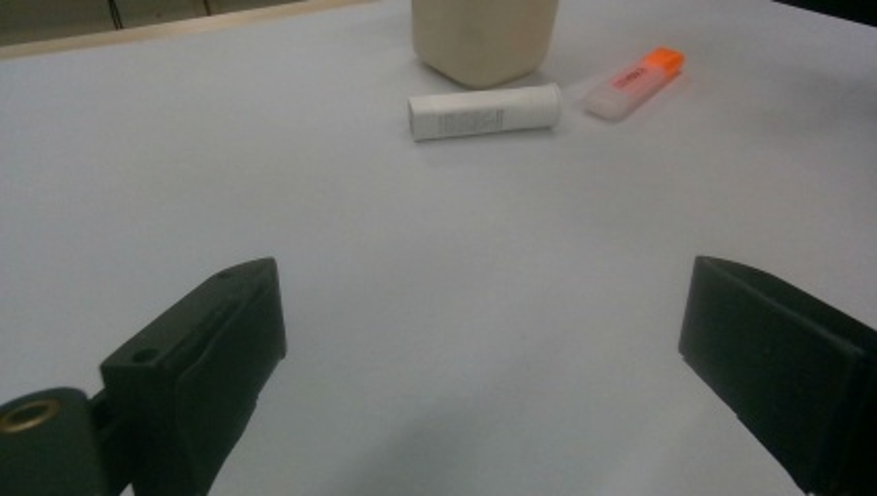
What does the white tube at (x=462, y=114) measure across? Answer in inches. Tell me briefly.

Width-wise, the white tube at (x=462, y=114) comes in at 0.9 in.

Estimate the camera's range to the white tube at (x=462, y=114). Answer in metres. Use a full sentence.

In camera coordinates, the white tube at (x=462, y=114) has a depth of 0.253 m.

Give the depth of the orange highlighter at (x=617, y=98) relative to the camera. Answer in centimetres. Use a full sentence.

In this image, the depth of the orange highlighter at (x=617, y=98) is roughly 28.7 cm.

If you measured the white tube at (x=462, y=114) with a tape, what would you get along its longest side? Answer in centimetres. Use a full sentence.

Along its longest axis, the white tube at (x=462, y=114) measures 8.9 cm.

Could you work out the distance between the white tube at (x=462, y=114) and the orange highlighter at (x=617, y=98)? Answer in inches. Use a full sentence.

A straight line from the white tube at (x=462, y=114) to the orange highlighter at (x=617, y=98) would be 4.3 in long.

